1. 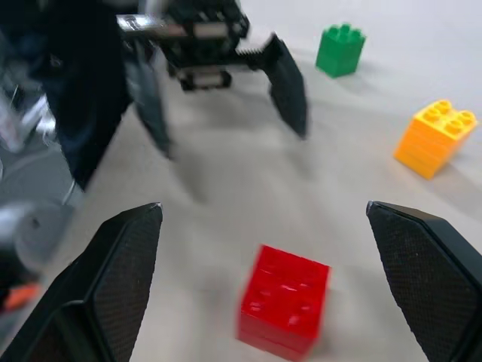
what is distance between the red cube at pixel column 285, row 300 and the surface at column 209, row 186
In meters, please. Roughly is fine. 0.09 m.
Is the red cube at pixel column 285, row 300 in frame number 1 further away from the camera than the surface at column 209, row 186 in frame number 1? No.
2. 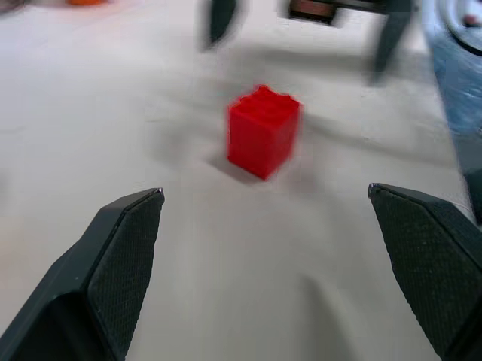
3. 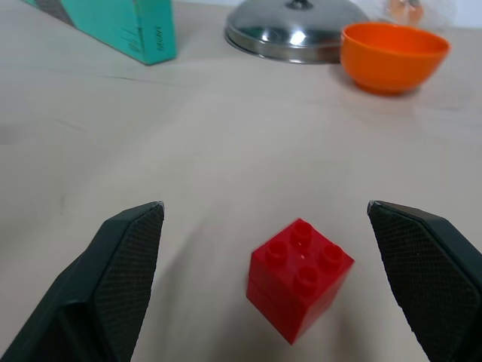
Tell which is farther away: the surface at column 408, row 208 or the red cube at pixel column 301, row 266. The red cube at pixel column 301, row 266.
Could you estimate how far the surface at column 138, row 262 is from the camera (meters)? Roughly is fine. 0.08 m.
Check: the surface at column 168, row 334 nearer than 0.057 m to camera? No.
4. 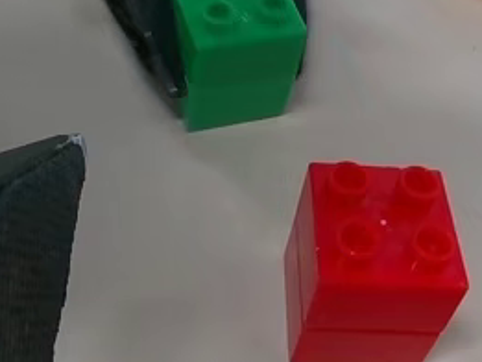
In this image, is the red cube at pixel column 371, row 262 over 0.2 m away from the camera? No.
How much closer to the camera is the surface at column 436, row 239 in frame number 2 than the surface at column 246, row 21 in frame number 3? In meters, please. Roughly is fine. 0.32 m.
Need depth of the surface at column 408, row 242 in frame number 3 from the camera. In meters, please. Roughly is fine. 0.08 m.
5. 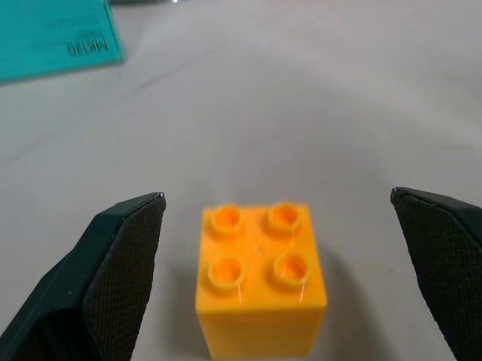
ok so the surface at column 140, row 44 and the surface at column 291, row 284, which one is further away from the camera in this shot The surface at column 140, row 44.
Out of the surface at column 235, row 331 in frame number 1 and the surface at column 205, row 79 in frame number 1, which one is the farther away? The surface at column 205, row 79 in frame number 1.
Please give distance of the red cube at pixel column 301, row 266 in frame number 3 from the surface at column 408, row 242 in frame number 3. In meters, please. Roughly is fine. 0.04 m.
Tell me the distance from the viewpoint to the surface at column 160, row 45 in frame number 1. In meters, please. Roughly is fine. 0.18 m.
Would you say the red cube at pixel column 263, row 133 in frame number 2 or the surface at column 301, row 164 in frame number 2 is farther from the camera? The surface at column 301, row 164 in frame number 2.
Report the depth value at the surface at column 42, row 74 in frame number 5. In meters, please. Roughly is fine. 0.22 m.
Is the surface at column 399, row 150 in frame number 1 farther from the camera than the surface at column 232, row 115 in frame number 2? Yes.
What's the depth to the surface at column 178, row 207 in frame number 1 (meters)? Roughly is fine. 0.18 m.
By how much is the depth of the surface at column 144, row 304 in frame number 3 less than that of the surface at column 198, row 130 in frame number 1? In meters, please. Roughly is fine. 0.14 m.
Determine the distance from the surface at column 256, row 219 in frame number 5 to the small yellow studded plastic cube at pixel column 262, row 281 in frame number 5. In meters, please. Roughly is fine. 0.02 m.
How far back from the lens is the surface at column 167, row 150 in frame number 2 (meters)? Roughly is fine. 0.19 m.
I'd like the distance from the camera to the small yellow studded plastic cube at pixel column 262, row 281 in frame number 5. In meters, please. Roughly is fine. 0.08 m.
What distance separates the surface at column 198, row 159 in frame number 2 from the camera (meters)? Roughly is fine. 0.18 m.
